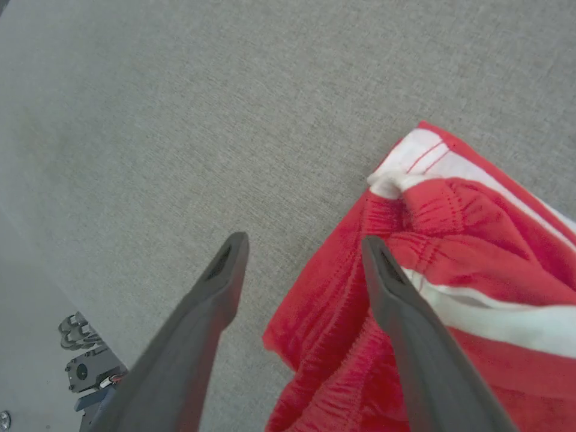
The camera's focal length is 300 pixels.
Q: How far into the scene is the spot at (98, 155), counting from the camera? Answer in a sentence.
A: The camera is separated from the spot at (98, 155) by 22.1 cm.
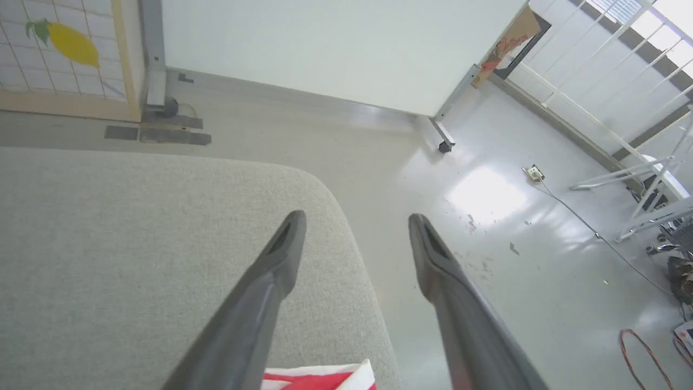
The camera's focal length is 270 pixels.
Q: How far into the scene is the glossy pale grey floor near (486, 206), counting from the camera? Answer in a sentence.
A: The camera is separated from the glossy pale grey floor near (486, 206) by 123.2 cm.
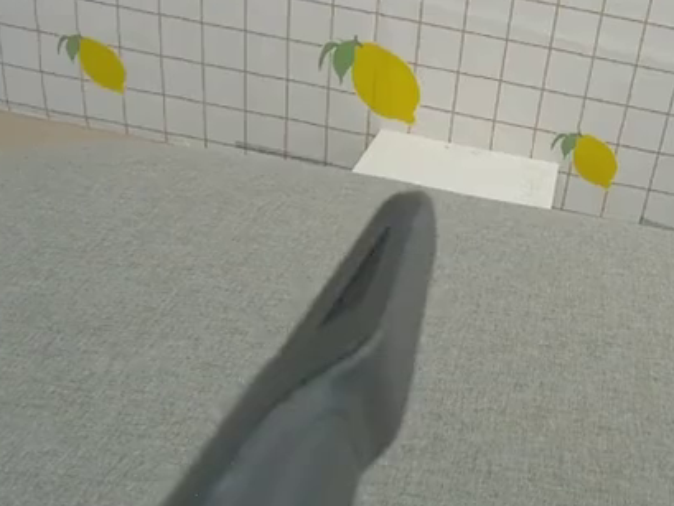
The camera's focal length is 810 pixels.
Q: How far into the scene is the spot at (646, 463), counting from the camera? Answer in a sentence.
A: The camera is separated from the spot at (646, 463) by 27.6 cm.
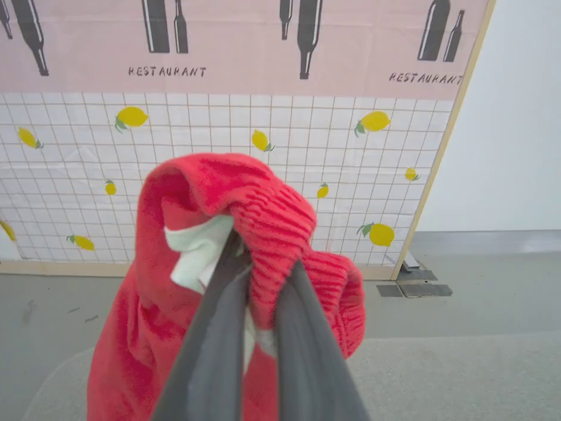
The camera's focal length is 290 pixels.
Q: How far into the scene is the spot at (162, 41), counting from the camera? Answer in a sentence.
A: The camera is separated from the spot at (162, 41) by 58.4 cm.
